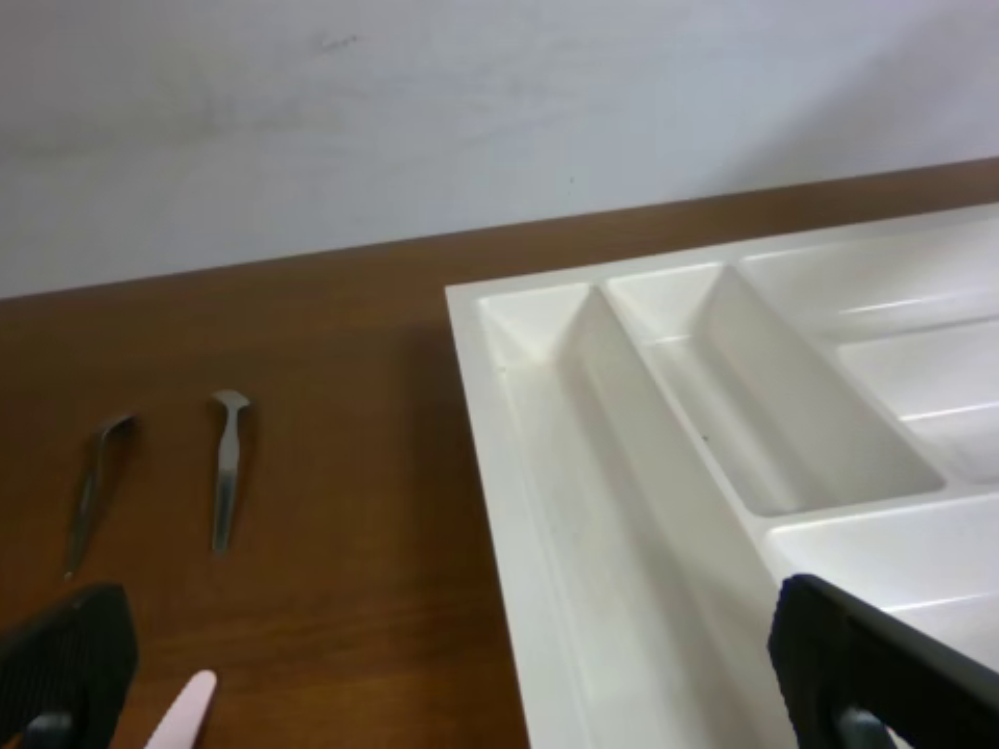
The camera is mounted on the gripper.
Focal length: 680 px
Operator: Is the tray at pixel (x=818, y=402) at a distance of less than 530 millimeters from the tips of the gripper fingers? (yes/no)
Robot: yes
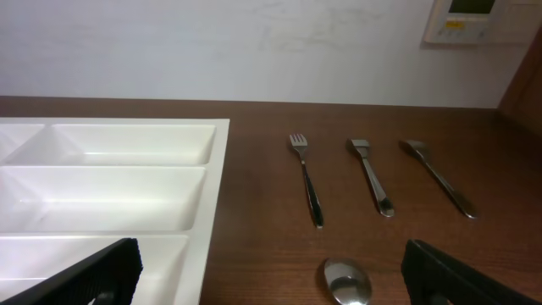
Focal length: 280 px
Operator: Is the fork at pixel (x=300, y=144) at a distance of less than 900 millimeters from the tips of the gripper fingers? (yes/no)
Robot: yes
